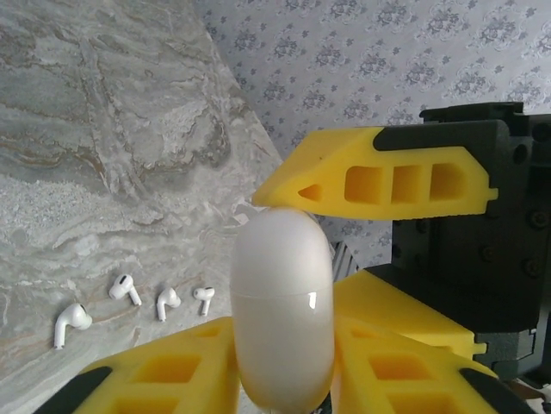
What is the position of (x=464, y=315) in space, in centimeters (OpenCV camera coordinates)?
(6.2, 3.6, 11.3)

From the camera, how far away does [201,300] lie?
374mm

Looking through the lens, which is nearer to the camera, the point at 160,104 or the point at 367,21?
the point at 160,104

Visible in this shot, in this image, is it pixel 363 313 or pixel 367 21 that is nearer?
pixel 363 313

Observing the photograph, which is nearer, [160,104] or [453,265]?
[453,265]

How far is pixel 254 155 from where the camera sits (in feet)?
1.970

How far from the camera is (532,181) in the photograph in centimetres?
10.2

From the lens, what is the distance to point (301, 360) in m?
0.065

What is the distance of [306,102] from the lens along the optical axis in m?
0.697

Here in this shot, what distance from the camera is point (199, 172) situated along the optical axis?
456 mm

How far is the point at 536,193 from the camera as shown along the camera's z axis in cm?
10.2

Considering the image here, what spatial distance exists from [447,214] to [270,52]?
666 mm

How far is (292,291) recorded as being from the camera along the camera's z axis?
0.206 ft

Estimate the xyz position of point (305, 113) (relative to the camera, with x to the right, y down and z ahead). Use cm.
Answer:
(5.3, -19.6, 70.6)

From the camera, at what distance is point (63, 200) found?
11.39 inches

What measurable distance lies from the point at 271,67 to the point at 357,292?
646 millimetres

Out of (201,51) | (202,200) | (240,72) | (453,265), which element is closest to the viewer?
(453,265)

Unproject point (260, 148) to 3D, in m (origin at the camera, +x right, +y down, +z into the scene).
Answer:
(-0.036, -0.108, 0.625)

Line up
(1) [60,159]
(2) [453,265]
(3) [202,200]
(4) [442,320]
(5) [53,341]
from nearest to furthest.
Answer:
1. (4) [442,320]
2. (2) [453,265]
3. (5) [53,341]
4. (1) [60,159]
5. (3) [202,200]

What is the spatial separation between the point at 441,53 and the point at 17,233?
0.657 meters

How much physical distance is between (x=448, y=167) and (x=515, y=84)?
63.1 cm

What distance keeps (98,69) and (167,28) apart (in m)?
0.193

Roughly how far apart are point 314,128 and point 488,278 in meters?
0.623
